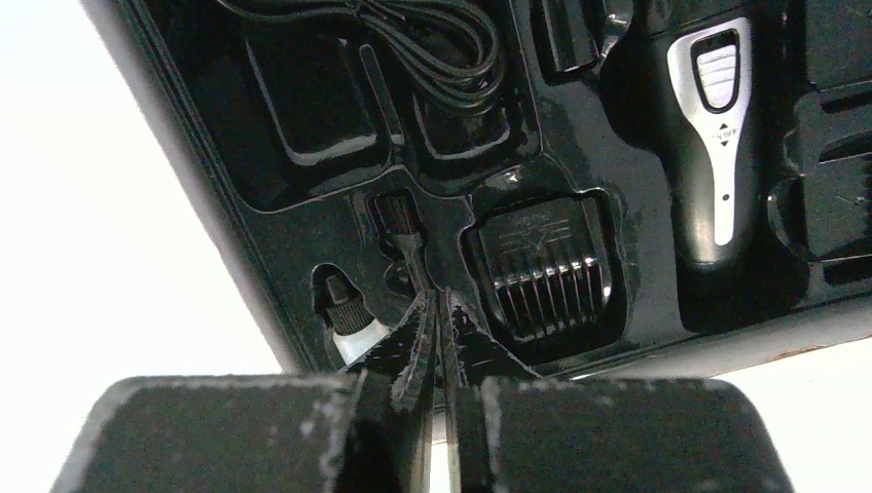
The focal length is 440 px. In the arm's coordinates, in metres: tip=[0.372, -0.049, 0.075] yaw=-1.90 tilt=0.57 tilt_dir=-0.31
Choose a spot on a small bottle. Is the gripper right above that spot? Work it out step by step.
Small bottle: pixel (347, 318)
Going straight down, the gripper lands at: (438, 287)
Offset right in the picture ≈ -0.033 m
Offset up in the picture ≈ -0.012 m
Picture right, in the arm's axes = (cos(yaw), sin(yaw)) = (cos(-1.90), sin(-1.90)) = (-0.323, -0.946)
Picture up, in the arm's axes = (-sin(yaw), cos(yaw)) = (0.946, -0.323)
Move = offset right × picture right + offset up × picture up = -0.033 × (-0.323, -0.946) + (-0.012) × (0.946, -0.323) = (-0.001, 0.035) m
Goal = tip + move = (0.372, -0.049) + (-0.001, 0.035) = (0.371, -0.014) m
Length of the move = √((-0.001)² + 0.035²) = 0.035 m
Lined up (within 0.02 m)? 0.035 ≥ 0.02, so no
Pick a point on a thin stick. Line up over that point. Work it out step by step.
Thin stick: pixel (404, 235)
Going straight down, the gripper lands at: (438, 287)
Offset right in the picture ≈ -0.011 m
Offset up in the picture ≈ 0.020 m
Picture right, in the arm's axes = (cos(yaw), sin(yaw)) = (cos(-1.90), sin(-1.90)) = (-0.323, -0.946)
Picture up, in the arm's axes = (-sin(yaw), cos(yaw)) = (0.946, -0.323)
Move = offset right × picture right + offset up × picture up = -0.011 × (-0.323, -0.946) + 0.020 × (0.946, -0.323) = (0.022, 0.004) m
Goal = tip + move = (0.372, -0.049) + (0.022, 0.004) = (0.394, -0.045) m
Length of the move = √(0.022² + 0.004²) = 0.022 m
Lined up to begin with (within 0.02 m)? 0.022 ≥ 0.02, so no
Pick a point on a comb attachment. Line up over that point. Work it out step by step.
Comb attachment: pixel (544, 272)
Going straight down, the gripper lands at: (438, 287)
Offset right in the picture ≈ 0.039 m
Offset up in the picture ≈ 0.004 m
Picture right, in the arm's axes = (cos(yaw), sin(yaw)) = (cos(-1.90), sin(-1.90)) = (-0.323, -0.946)
Picture up, in the arm's axes = (-sin(yaw), cos(yaw)) = (0.946, -0.323)
Move = offset right × picture right + offset up × picture up = 0.039 × (-0.323, -0.946) + 0.004 × (0.946, -0.323) = (-0.009, -0.038) m
Goal = tip + move = (0.372, -0.049) + (-0.009, -0.038) = (0.363, -0.087) m
Length of the move = √((-0.009)² + (-0.038)²) = 0.039 m
Lined up to begin with (within 0.02 m)? 0.039 ≥ 0.02, so no
